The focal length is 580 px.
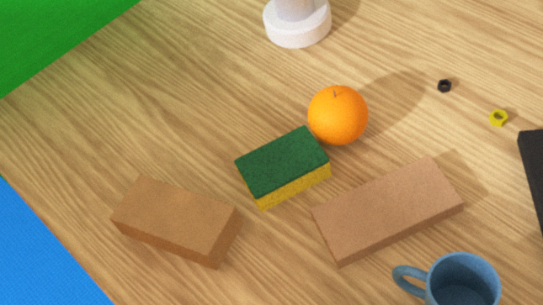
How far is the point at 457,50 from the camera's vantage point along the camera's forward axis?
78.0 cm

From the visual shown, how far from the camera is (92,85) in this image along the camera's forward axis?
877 millimetres

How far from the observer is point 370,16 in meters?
0.852

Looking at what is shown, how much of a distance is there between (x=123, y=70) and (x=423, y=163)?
479mm

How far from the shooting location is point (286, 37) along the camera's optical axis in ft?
2.698

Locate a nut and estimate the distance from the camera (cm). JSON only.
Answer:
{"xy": [500, 114], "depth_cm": 69.8}

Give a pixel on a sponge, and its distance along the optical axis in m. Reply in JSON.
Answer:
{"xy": [283, 167], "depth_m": 0.677}

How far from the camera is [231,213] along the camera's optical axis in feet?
2.125

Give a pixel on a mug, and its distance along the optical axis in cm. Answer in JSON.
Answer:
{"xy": [456, 294], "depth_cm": 58.0}

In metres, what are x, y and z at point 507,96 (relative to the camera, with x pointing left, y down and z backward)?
(-0.301, -0.072, -0.719)

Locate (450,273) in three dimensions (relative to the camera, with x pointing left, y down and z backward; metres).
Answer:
(-0.178, 0.121, -0.562)

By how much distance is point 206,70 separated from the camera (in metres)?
0.850

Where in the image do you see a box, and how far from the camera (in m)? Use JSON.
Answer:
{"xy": [178, 221], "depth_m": 0.655}

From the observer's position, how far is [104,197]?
74.7 cm

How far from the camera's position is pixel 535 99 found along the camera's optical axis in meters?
0.707
